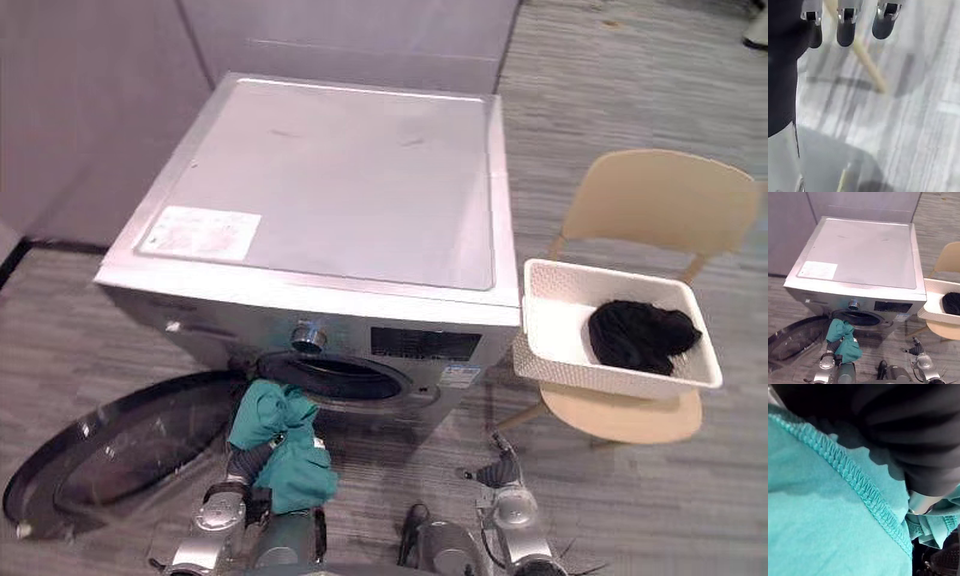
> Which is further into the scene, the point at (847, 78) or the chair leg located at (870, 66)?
point at (847, 78)
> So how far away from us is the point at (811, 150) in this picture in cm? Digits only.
34.4
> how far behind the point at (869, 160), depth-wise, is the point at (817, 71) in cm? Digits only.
14.7
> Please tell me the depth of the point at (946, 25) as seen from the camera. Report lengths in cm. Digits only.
67.0
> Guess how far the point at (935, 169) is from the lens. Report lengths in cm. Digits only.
55.8
